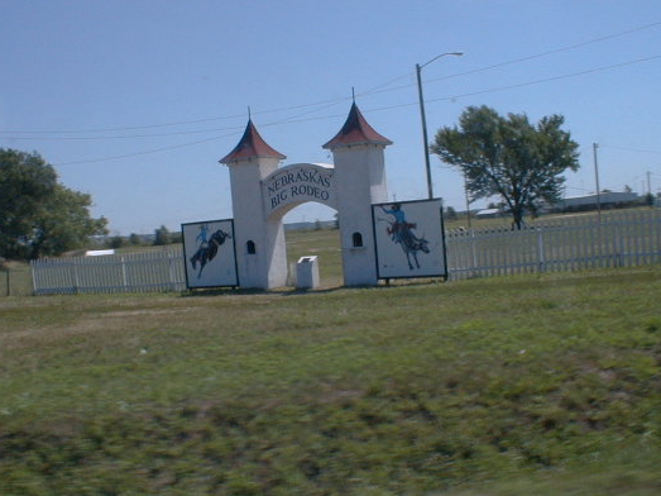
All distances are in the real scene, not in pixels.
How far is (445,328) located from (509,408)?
3.68 meters

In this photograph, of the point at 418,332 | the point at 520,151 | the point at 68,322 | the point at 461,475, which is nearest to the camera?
the point at 461,475

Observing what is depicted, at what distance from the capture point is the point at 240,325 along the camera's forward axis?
49.3 feet

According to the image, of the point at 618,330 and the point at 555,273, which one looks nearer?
the point at 618,330

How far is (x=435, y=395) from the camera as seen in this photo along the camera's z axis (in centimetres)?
900

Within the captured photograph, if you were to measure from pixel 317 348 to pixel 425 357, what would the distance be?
6.20ft

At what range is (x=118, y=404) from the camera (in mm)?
8923

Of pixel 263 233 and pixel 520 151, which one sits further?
pixel 520 151

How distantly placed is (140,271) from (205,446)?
873 inches

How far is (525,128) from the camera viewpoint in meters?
42.1

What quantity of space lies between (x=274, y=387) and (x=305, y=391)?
380mm

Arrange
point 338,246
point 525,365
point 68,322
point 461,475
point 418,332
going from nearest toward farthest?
point 461,475 < point 525,365 < point 418,332 < point 68,322 < point 338,246

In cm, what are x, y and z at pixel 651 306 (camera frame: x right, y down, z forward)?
(506, 92, 1273)

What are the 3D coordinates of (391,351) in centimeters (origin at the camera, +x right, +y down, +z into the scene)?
(82, 139, 1084)

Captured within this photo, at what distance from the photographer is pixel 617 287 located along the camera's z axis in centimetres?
1673

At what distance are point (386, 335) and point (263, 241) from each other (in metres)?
14.4

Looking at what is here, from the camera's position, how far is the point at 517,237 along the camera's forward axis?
23938 mm

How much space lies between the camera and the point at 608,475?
6.45 m

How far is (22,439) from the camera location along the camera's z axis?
8262mm

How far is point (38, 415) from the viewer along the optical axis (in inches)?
342

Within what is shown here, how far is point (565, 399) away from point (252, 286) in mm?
18476

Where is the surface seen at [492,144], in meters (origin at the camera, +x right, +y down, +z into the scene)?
(8.65, -5.51, 42.82)
